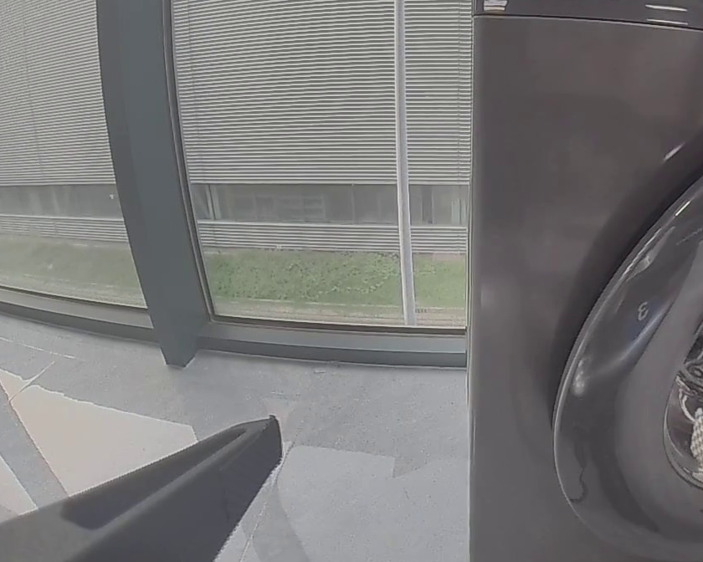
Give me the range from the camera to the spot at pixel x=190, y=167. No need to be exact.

Estimated at 1.06 m.

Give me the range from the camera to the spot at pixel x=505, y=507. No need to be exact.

Estimated at 0.37 m.

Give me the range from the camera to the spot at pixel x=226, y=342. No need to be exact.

Estimated at 1.19 m.

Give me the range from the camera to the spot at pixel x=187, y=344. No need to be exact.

Estimated at 1.17 m.

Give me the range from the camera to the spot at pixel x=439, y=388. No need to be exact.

Estimated at 0.98 m.

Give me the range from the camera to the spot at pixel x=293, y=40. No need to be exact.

Estimated at 0.85 m.

